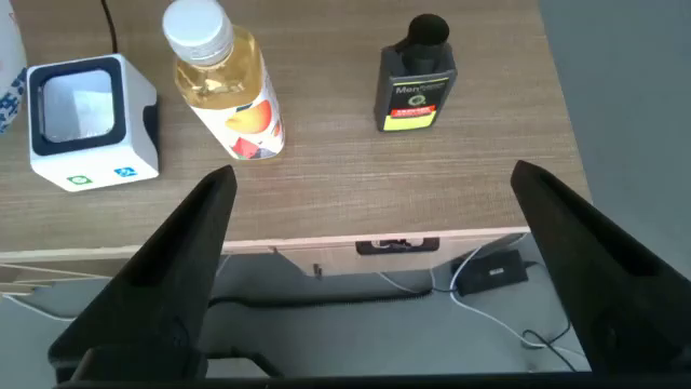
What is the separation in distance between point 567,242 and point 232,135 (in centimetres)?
27.2

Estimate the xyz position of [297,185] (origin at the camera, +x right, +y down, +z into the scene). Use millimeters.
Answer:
(-49, -9, 375)

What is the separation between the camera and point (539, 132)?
1.276ft

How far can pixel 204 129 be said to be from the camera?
39.6cm

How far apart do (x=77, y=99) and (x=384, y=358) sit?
35.83 inches

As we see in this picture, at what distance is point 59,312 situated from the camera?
101.5cm

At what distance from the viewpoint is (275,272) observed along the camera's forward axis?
1.031 m

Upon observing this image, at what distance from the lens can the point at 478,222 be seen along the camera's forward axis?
36.0 cm

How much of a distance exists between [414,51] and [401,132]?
0.124 meters

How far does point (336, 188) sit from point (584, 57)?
1.373 meters

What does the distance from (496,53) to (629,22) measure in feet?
4.510

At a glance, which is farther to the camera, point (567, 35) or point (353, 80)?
point (567, 35)

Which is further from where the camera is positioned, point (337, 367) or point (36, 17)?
point (337, 367)

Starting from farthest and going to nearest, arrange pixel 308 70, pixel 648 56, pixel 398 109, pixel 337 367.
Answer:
pixel 648 56 → pixel 337 367 → pixel 308 70 → pixel 398 109

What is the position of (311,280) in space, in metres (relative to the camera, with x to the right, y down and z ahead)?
(-0.092, 0.252, 1.029)

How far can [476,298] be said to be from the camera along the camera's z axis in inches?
40.32

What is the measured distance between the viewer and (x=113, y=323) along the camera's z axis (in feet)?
0.220

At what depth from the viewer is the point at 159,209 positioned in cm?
37.0

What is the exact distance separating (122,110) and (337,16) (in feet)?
0.884

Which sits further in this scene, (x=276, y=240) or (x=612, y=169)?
(x=612, y=169)

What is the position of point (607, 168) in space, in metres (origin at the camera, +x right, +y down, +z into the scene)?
(0.876, -0.087, 1.153)

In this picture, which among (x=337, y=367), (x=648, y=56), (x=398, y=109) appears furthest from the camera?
(x=648, y=56)

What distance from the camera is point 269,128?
0.319 m
